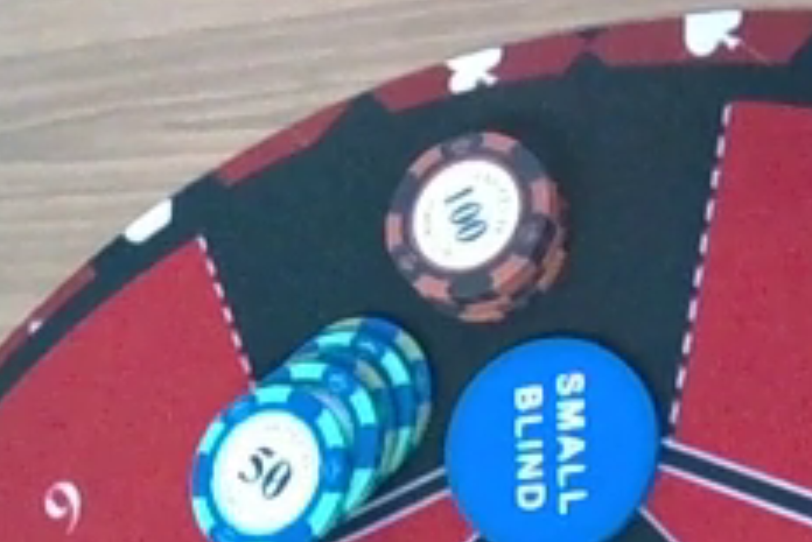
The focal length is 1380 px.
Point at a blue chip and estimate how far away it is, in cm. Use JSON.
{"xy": [554, 428], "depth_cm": 29.5}
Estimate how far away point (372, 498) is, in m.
0.310
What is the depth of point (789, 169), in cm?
29.6
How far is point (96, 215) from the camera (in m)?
0.371
